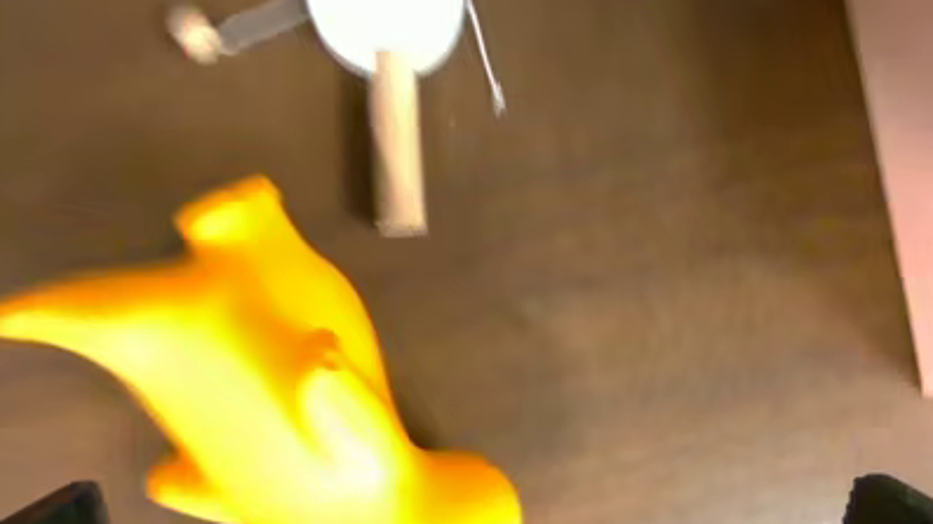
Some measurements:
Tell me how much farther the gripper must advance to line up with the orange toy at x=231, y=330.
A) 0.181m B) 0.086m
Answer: B
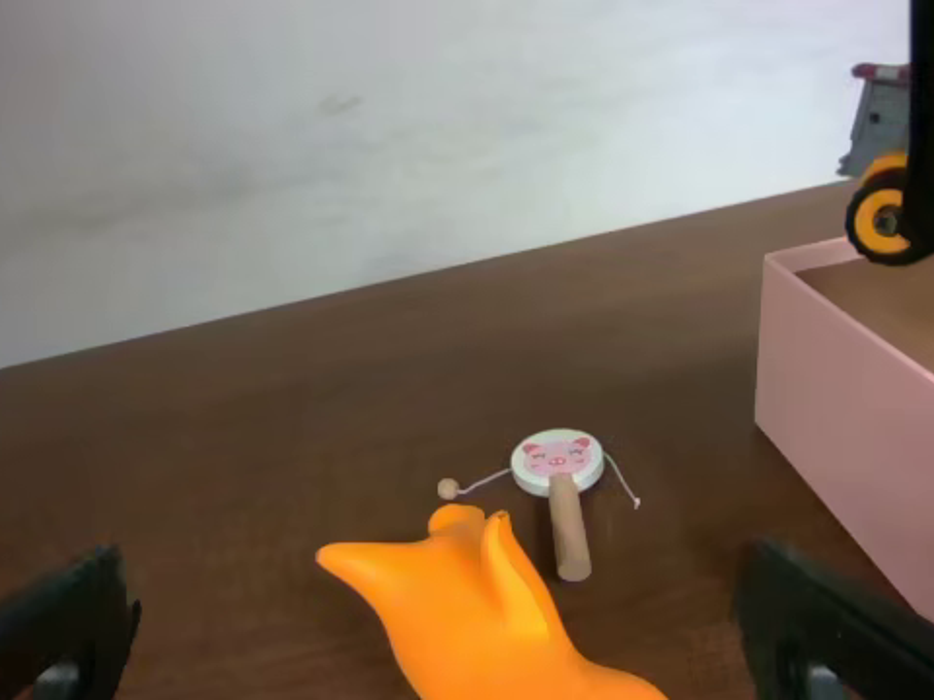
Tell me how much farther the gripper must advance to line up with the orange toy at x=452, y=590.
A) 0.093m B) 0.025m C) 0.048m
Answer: A
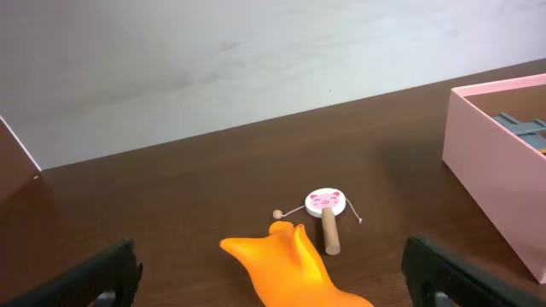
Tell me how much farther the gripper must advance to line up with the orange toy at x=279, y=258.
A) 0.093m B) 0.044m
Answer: A
